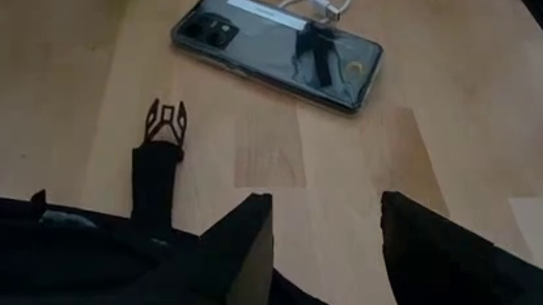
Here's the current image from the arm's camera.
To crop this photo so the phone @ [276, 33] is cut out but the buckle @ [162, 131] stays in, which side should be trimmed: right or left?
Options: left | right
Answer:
right
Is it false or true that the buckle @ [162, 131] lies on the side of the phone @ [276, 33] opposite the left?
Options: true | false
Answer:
false
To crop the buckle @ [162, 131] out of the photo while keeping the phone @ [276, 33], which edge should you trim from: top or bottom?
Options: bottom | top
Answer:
bottom
